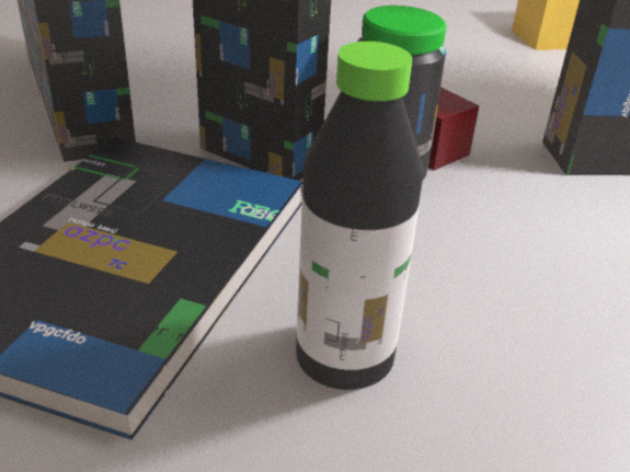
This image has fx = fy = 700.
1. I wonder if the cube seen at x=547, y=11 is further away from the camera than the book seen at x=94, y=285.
yes
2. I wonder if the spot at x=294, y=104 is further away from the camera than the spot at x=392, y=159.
yes
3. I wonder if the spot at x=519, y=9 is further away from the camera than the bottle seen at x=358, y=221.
yes
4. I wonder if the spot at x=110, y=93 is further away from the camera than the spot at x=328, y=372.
yes
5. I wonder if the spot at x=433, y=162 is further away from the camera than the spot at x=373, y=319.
yes
